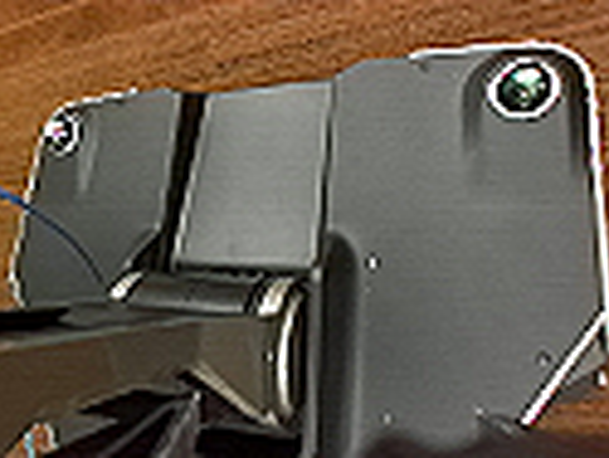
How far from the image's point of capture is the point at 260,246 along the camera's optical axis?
0.490 meters

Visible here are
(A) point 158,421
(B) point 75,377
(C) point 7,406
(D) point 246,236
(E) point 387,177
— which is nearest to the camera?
(A) point 158,421

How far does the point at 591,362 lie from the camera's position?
37.6 centimetres

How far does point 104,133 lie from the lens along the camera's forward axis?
557mm

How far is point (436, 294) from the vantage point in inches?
16.17

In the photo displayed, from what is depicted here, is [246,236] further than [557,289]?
Yes

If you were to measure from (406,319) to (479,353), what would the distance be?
0.066 m

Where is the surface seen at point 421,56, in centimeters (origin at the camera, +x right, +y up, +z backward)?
(11.8, 17.6, -45.9)

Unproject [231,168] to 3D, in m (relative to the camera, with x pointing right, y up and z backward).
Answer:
(-0.089, 0.074, -0.531)

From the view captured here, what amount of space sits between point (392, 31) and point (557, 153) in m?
0.324

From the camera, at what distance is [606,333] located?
0.371m

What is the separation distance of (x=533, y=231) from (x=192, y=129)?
389 millimetres

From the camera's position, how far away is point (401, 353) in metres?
0.405

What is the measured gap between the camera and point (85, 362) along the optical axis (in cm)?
18.2

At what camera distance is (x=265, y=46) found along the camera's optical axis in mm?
760

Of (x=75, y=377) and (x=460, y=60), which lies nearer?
(x=75, y=377)

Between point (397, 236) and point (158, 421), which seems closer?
point (158, 421)

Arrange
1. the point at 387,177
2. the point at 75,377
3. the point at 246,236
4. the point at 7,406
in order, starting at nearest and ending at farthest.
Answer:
the point at 7,406
the point at 75,377
the point at 387,177
the point at 246,236

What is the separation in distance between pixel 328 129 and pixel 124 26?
61.2 centimetres

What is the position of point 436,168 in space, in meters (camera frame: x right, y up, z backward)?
(0.124, 0.058, -0.431)

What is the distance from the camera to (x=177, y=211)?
517 millimetres

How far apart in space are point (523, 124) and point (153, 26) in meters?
0.726

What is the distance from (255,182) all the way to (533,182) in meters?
0.281
